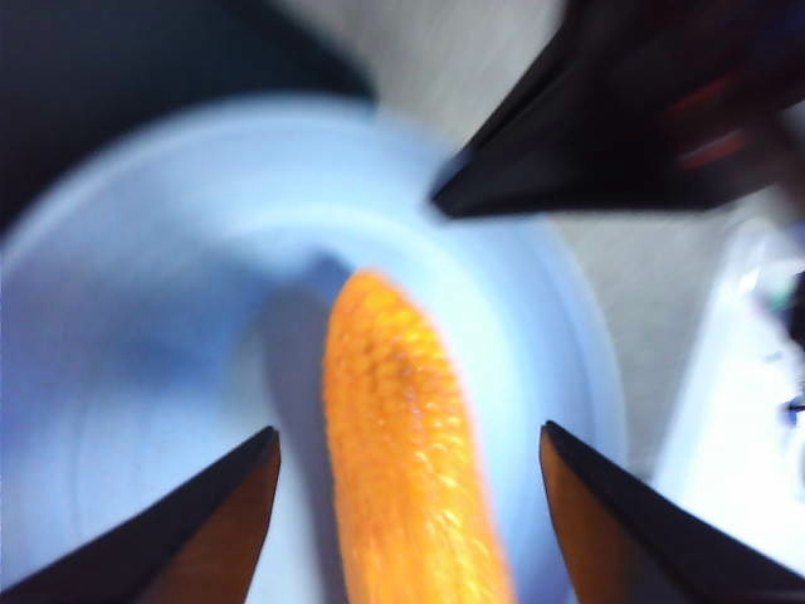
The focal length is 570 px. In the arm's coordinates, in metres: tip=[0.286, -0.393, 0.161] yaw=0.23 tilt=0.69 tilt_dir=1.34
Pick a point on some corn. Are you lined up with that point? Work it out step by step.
Corn: at (418, 537)
Where the gripper would land, going straight down: (351, 443)
Gap right in the image ≈ 0.015 m
Gap up in the image ≈ -0.026 m
Image right, in the arm's axes = (cos(yaw), sin(yaw)) = (cos(0.23), sin(0.23)) = (0.974, 0.228)
Image up, in the arm's axes = (-sin(yaw), cos(yaw)) = (-0.228, 0.974)
Move = gap right · image right + gap up · image up = 0.015 · (0.974, 0.228) + (-0.026) · (-0.228, 0.974) = (0.021, -0.022) m
Target = tip + move = (0.286, -0.393) + (0.021, -0.022) = (0.307, -0.415) m
Distance to move = √(0.021² + (-0.022)²) = 0.030 m
Lined up (within 0.02 m)? 0.030 ≥ 0.02, so no
